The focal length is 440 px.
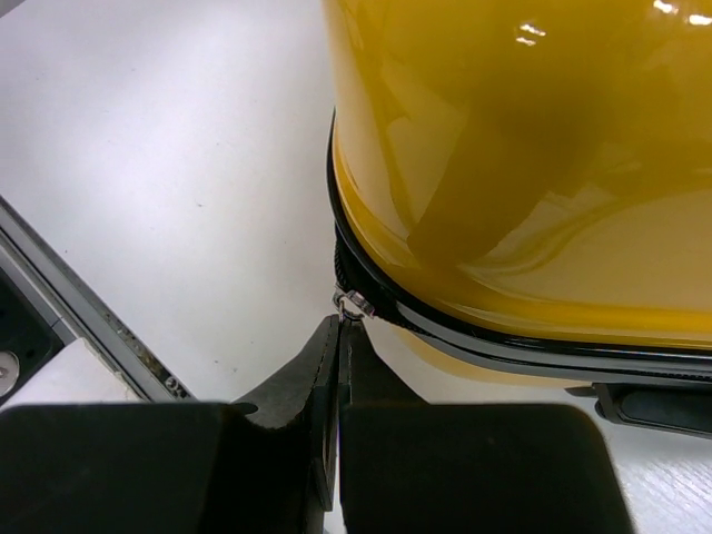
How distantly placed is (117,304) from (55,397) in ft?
0.212

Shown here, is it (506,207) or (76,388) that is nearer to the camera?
(506,207)

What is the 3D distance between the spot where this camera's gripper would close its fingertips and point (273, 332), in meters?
0.121

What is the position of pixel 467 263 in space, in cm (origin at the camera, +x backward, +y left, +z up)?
(-11.1, -2.8, 0.2)

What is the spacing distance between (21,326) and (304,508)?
29.9 cm

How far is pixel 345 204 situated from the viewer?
4.90 inches

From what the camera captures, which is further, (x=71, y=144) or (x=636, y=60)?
(x=71, y=144)

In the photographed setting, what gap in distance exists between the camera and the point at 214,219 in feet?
0.973

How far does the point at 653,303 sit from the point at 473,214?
0.188ft

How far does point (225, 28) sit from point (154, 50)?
64 mm

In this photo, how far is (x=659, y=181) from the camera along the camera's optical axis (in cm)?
7.8

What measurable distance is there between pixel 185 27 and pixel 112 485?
0.433m

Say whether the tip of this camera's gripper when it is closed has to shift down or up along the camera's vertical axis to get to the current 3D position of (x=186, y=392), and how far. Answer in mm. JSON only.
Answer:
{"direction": "down", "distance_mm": 51}

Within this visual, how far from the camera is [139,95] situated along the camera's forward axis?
1.155ft

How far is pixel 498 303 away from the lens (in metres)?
0.121

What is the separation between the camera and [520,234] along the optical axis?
97 mm

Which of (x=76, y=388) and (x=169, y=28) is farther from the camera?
(x=169, y=28)

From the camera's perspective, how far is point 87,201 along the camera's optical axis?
31.8 centimetres

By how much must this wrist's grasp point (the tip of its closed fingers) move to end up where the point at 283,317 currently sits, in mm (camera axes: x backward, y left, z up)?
(-114, 40, -9)

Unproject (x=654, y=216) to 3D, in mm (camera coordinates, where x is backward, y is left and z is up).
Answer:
(-85, -58, 10)

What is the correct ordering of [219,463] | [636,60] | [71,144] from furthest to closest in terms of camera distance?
[71,144], [636,60], [219,463]

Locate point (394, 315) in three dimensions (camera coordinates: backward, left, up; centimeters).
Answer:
(-13.4, -1.1, -1.4)

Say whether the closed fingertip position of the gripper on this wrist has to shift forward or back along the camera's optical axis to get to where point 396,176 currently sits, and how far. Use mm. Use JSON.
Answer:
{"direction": "back", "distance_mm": 51}

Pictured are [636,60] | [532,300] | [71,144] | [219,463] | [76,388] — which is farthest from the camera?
[71,144]

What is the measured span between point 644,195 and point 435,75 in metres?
0.045

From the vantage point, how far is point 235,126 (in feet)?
1.067

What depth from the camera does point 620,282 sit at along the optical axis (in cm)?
10.6
